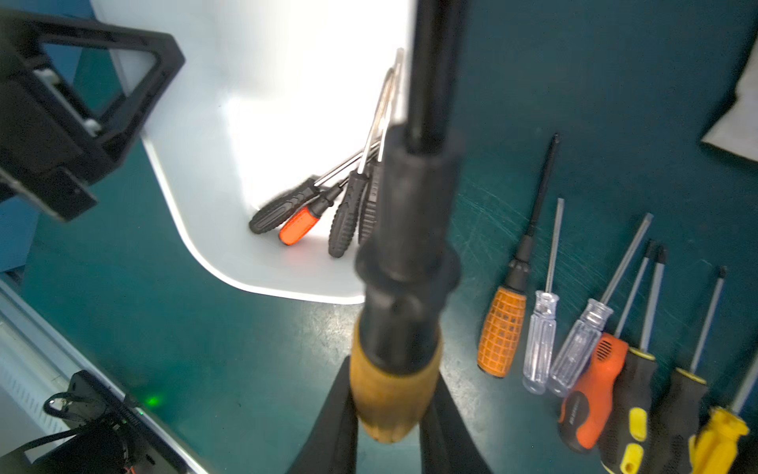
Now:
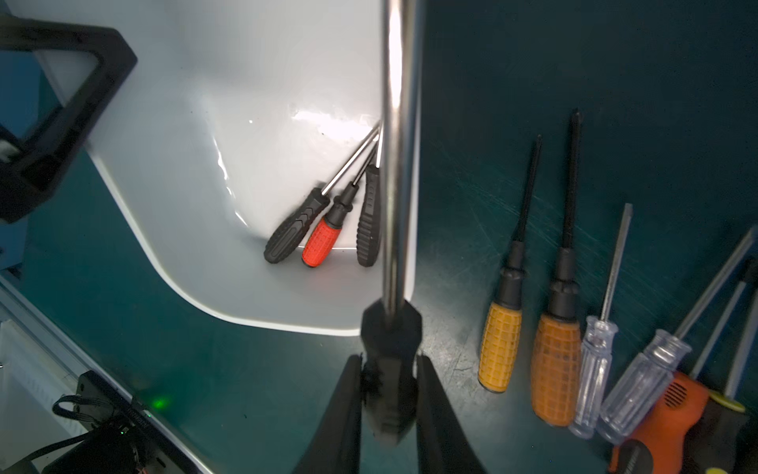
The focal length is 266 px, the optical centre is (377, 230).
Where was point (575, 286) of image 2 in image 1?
[526, 265]
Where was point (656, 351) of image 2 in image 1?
[588, 315]
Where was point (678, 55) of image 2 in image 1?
[588, 91]
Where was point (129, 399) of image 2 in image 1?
[122, 398]
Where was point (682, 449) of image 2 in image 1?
[611, 394]
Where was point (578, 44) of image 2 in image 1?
[518, 81]
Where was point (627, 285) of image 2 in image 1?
[565, 264]
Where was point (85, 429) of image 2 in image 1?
[70, 428]
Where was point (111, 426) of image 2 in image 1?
[103, 422]
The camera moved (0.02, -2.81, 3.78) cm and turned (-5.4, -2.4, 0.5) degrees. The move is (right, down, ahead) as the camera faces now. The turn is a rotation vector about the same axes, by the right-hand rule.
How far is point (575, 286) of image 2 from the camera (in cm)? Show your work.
In image 1: (526, 265)
Lens distortion: small
With the camera's turn undone = (526, 265) rotated by (5.4, 2.4, -0.5) degrees = (540, 239)
Shift in y = 239 − 286 = -47 px
Pixels from centre = 239 − 230 = 9 px
Depth = (focal length × move down − pixels from centre × move ahead) ÷ shift = (266 × (-2.81) − 9 × 3.78) ÷ (-47) = (-747.46 − 34.02) ÷ (-47) = -781.48 ÷ (-47) = 16.6 cm
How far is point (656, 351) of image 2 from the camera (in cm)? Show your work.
In image 1: (588, 315)
Lens distortion: small
With the camera's turn undone = (588, 315) rotated by (5.4, 2.4, -0.5) degrees = (602, 289)
Shift in y = 289 − 351 = -62 px
Pixels from centre = 289 − 230 = 59 px
Depth = (focal length × move down − pixels from centre × move ahead) ÷ shift = (266 × (-2.81) − 59 × 3.78) ÷ (-62) = (-747.46 − 223.02) ÷ (-62) = -970.48 ÷ (-62) = 15.7 cm
